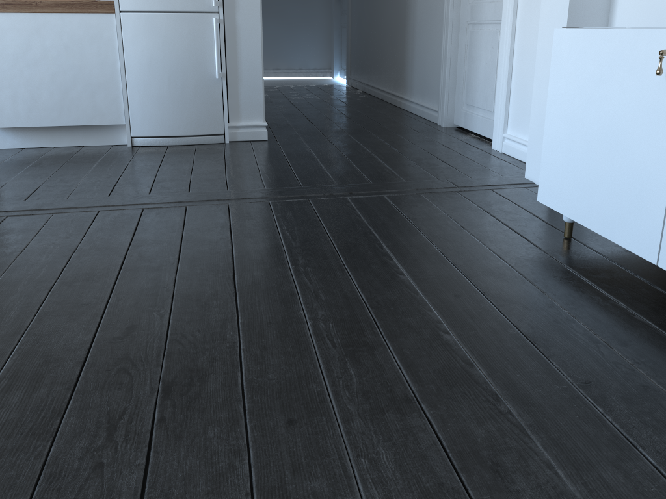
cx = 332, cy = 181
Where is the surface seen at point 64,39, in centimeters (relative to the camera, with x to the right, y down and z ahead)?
(-158, -84, 337)

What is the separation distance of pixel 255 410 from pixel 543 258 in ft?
3.77

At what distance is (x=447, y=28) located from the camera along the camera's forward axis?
13.6ft

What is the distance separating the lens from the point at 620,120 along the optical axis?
164cm

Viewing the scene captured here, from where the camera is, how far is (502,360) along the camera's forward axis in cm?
131

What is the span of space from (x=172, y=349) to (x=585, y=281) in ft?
3.92

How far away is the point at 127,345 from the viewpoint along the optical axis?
4.47 ft

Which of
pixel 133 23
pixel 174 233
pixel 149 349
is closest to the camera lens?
pixel 149 349

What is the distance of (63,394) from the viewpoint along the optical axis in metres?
1.18

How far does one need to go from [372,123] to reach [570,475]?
11.9 ft

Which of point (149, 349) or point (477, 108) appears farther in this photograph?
point (477, 108)

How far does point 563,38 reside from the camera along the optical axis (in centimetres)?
189

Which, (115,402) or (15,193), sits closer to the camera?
(115,402)

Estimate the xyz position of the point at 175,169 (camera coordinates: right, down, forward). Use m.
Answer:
(-0.83, -0.06, 3.03)

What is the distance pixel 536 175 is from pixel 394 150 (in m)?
0.98

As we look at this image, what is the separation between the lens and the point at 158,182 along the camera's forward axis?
278 cm

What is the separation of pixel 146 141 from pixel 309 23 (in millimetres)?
5271

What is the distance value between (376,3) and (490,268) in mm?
4732

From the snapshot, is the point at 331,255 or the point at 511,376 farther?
the point at 331,255

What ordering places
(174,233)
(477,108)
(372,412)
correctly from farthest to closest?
(477,108) > (174,233) > (372,412)

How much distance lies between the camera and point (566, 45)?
187cm

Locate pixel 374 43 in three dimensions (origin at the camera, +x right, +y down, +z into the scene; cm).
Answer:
(45, -149, 620)

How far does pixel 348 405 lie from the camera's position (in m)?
1.15
